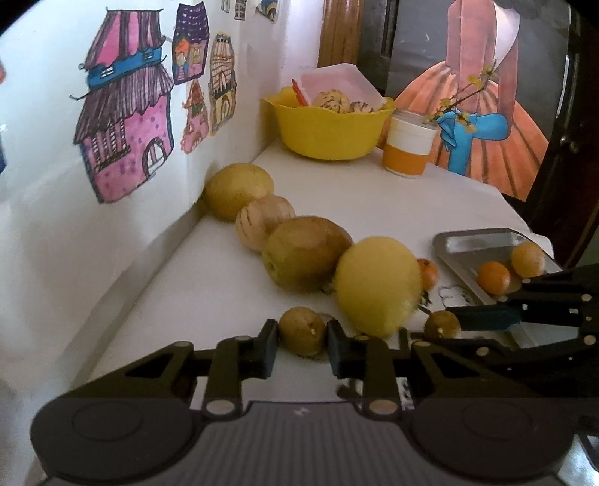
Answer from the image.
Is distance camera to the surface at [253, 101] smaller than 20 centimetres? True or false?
false
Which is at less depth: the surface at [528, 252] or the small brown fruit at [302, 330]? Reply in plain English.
Of the surface at [528, 252] and the small brown fruit at [302, 330], nearest the camera position is the small brown fruit at [302, 330].
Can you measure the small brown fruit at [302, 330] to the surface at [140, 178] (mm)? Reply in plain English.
A string stretched from the small brown fruit at [302, 330] to the surface at [140, 178] would measure 134 millimetres.
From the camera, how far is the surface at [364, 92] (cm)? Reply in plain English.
Relative to the camera, the surface at [364, 92] sits at a depth of 40.1 centimetres.
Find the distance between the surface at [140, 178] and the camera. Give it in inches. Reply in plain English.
The camera sees the surface at [140, 178] at a depth of 5.8 inches.
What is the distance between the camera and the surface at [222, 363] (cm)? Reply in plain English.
Seen from the camera, the surface at [222, 363] lies at a depth of 8.4 centimetres.
